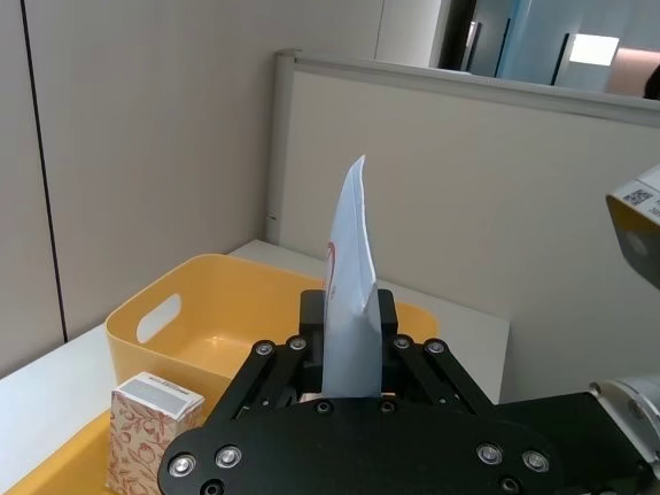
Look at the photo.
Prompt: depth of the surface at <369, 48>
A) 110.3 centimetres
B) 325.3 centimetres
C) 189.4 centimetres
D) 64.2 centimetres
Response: A) 110.3 centimetres

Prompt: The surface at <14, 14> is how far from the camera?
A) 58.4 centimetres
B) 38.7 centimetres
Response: B) 38.7 centimetres

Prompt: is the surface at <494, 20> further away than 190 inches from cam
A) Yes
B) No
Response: B) No

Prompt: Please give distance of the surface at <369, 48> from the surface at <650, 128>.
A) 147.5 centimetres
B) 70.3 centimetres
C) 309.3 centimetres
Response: B) 70.3 centimetres

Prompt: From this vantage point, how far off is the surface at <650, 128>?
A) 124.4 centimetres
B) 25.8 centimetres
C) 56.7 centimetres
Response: C) 56.7 centimetres

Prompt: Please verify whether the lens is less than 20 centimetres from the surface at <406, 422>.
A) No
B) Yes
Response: B) Yes

